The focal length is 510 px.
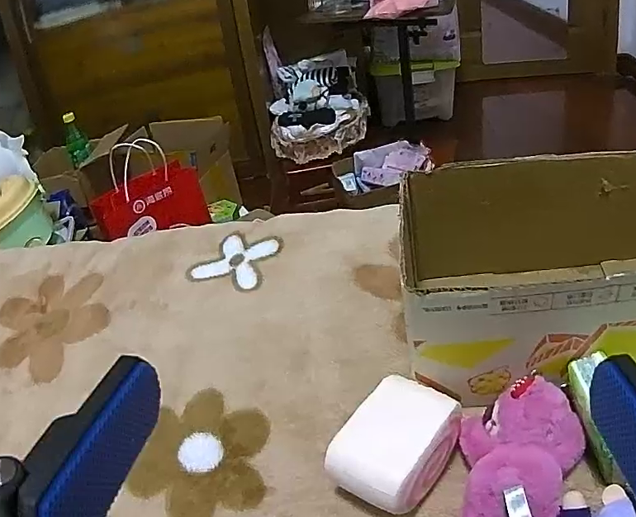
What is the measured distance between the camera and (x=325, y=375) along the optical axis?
378mm

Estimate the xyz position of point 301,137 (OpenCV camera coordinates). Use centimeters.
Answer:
(-4.5, -31.4, 130.6)

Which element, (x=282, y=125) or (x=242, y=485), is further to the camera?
(x=282, y=125)

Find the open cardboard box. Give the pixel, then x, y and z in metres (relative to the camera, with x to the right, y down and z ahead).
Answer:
(581,286), at (0.141, 0.018, 0.248)

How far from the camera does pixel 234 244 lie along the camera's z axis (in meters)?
0.532

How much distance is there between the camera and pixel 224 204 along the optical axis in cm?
122.3

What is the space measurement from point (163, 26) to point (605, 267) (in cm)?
134.0

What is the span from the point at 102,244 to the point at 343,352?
13.82 inches

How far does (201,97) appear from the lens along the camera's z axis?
141.9 cm

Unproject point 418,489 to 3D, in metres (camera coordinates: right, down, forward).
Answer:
(0.053, 0.132, 0.264)

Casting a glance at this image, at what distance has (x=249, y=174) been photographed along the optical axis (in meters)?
1.519

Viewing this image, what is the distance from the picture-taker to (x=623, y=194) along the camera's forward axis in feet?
1.179

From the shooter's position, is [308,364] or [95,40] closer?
[308,364]

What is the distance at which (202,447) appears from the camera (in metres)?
0.347

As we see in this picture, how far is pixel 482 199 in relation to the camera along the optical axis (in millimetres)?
382

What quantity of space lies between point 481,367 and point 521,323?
0.044 metres

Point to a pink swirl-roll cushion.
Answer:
(392, 443)

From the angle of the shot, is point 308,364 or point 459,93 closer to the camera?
point 308,364

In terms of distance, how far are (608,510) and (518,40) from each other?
2.107 m
